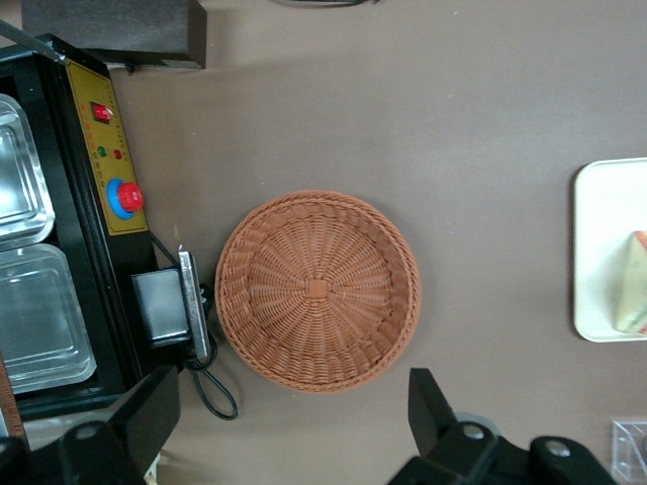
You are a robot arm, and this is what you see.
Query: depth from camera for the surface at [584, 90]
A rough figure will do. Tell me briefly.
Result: Maybe 547 millimeters.
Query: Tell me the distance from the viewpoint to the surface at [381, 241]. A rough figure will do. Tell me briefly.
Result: 562 millimeters from the camera.
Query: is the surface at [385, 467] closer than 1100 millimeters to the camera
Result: yep
